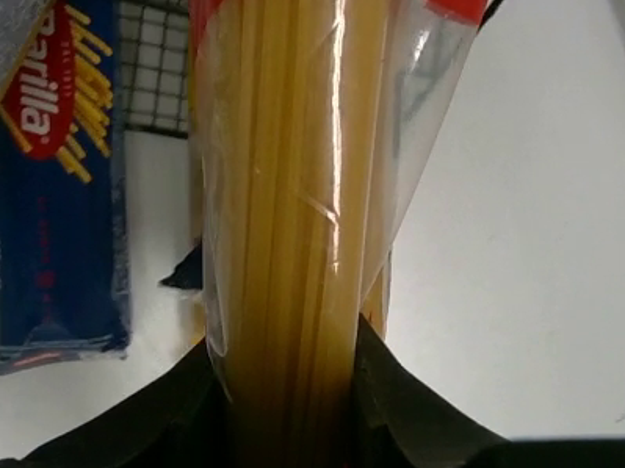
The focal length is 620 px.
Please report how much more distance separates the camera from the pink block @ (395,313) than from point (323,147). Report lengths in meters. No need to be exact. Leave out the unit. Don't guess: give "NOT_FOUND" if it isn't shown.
NOT_FOUND
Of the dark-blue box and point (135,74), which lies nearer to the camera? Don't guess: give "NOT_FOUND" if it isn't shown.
dark-blue box
